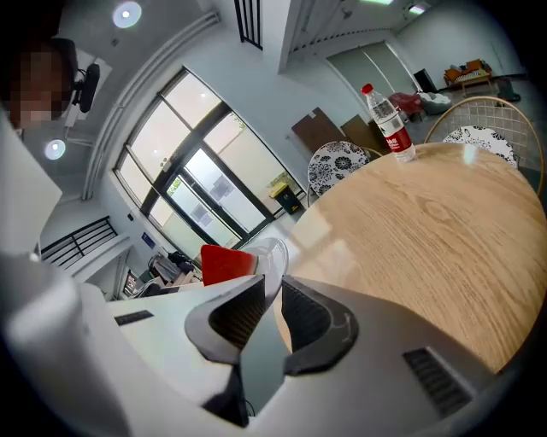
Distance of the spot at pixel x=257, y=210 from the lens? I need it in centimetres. 286 centimetres.
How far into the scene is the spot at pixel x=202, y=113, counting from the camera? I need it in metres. 2.09 metres.
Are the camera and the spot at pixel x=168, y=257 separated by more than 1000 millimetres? Yes.
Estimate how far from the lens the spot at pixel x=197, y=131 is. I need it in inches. 87 inches.
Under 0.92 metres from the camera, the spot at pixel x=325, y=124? No.
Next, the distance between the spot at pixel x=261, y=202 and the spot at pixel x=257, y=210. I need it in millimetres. 195 millimetres.
